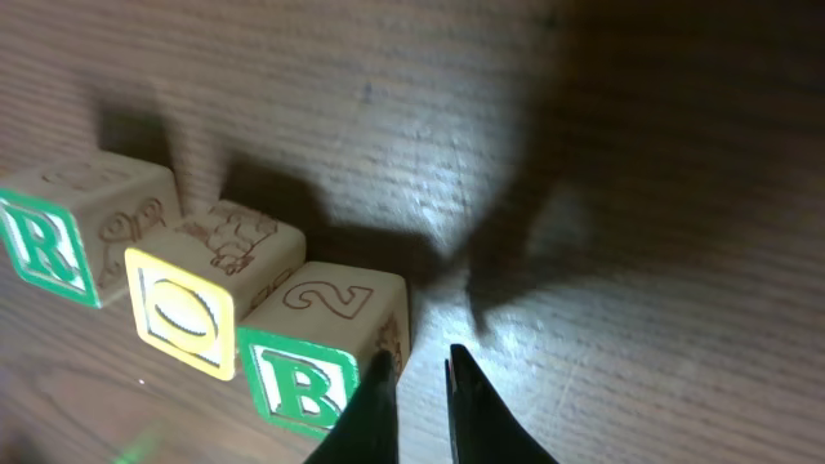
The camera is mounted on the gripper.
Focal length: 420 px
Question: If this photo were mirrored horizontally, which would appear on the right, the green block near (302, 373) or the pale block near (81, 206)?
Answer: the pale block

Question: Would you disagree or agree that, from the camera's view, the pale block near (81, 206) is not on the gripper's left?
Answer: disagree

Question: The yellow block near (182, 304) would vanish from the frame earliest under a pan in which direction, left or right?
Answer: right

